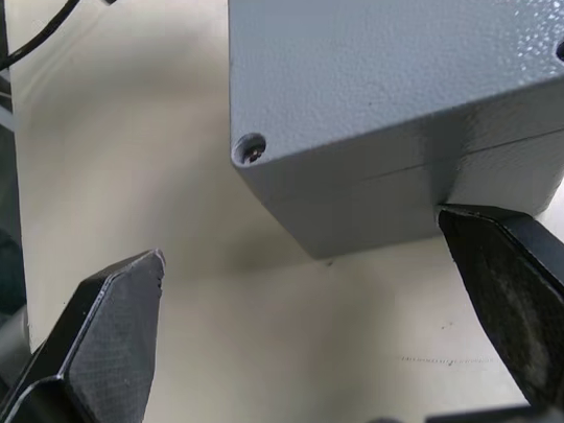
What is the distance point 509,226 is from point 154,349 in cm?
7.7

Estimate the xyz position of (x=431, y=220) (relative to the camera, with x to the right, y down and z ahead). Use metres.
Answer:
(0.041, 0.003, 0.115)

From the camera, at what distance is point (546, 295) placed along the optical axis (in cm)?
6.5

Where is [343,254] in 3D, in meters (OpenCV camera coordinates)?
(0.019, 0.014, 0.132)

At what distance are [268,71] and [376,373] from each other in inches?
3.40

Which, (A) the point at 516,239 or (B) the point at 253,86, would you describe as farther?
(B) the point at 253,86

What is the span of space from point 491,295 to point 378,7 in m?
0.066

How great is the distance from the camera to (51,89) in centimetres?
26.8

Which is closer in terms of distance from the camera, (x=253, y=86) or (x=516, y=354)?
(x=516, y=354)

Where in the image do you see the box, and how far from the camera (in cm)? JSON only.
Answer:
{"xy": [400, 206], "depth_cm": 10.8}

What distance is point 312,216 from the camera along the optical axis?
110 millimetres

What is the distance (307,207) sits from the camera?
106mm

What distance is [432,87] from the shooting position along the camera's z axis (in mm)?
77

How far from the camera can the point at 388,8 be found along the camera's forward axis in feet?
0.298

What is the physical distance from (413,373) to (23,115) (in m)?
0.282

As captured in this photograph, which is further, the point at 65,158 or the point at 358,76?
the point at 65,158

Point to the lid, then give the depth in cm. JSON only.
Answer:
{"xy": [380, 64], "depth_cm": 8.5}

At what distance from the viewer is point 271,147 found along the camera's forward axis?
0.282 feet

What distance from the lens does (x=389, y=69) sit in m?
0.083
